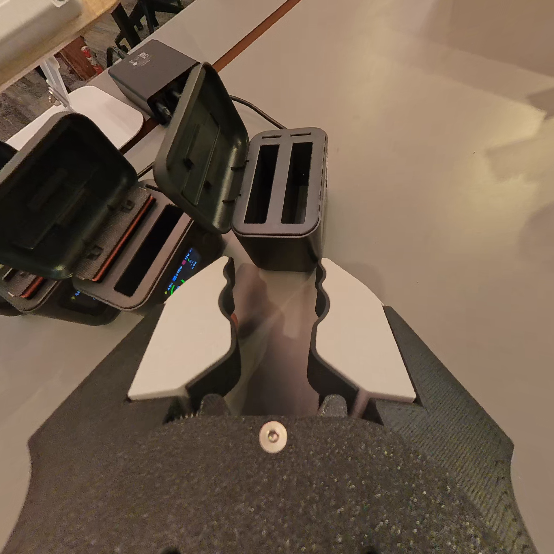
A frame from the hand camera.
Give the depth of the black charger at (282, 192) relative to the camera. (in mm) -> The black charger at (282, 192) sits about 125 mm away.
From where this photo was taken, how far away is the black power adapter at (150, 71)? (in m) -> The black power adapter at (150, 71) sits about 0.244 m away.
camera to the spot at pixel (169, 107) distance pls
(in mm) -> It's about 243 mm away.
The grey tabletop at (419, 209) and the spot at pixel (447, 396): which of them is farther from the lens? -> My answer is the grey tabletop at (419, 209).
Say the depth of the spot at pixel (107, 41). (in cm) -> About 202.7 cm from the camera.
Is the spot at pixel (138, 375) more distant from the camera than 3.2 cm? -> Yes.
